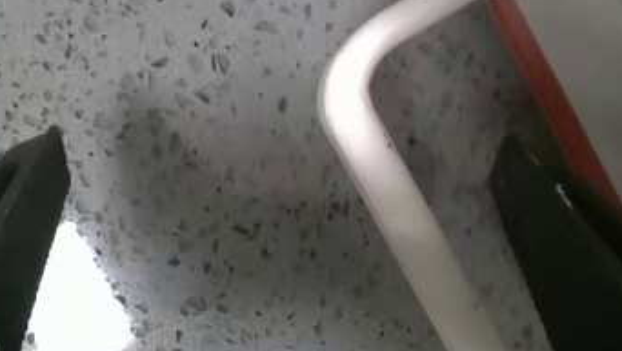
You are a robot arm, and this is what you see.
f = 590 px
Report the depth value at the spot at (179,113). [inches] Answer in a sentence. From the viewpoint of this photo, the spot at (179,113) is 6.0 in away.
distance camera the spot at (219,233)
[inches] Answer in a sentence. The spot at (219,233) sits 6.1 in from the camera.
Is the spot at (519,10) at less than 2 in from the camera? Return a boolean. false
The spot at (557,280) is how far from the camera in inches? Answer in a sentence. The spot at (557,280) appears at a camera distance of 4.2 in.
How far apart, point to point, are the spot at (179,113) and the spot at (519,10) in inches? Answer in a sentence. The spot at (179,113) and the spot at (519,10) are 3.3 in apart.
From the camera, how far is the spot at (508,140) in inches? Answer in a sentence. The spot at (508,140) lies at roughly 4.9 in from the camera.
Tell me the distance from the viewpoint to the spot at (64,315). [inches] Answer in a sentence. Relative to the camera, the spot at (64,315) sits at a depth of 6.0 in.
